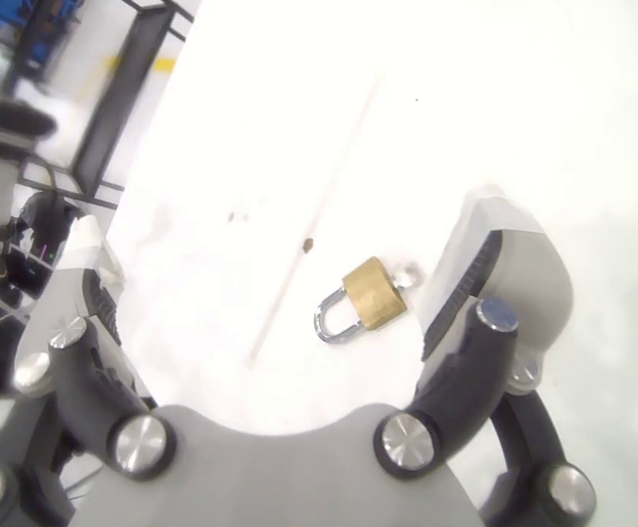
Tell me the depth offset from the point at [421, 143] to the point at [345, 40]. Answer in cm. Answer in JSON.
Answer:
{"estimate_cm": 5.9}
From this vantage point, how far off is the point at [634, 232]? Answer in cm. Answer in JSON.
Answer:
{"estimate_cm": 19.6}
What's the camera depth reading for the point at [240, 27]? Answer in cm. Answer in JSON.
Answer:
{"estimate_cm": 44.9}
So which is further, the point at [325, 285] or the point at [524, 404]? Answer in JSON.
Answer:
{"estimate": "point at [325, 285]"}
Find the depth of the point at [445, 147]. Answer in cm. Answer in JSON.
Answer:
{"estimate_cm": 26.3}
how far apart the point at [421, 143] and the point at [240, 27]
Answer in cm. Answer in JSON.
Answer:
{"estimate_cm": 35.1}
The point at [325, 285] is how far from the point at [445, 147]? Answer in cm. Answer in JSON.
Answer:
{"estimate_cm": 14.5}
